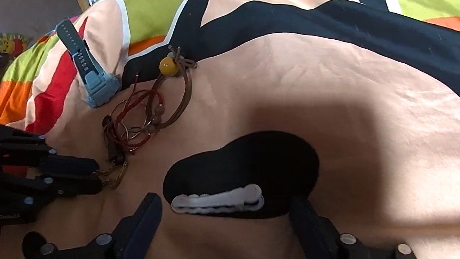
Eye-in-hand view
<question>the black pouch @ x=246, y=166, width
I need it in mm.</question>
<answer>around 52 mm</answer>
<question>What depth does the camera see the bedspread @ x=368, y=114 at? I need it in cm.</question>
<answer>around 10.4 cm</answer>
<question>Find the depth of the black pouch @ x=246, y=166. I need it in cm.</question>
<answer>around 13.0 cm</answer>
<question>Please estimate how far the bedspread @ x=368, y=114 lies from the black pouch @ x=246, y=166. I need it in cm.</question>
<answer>around 8.1 cm</answer>
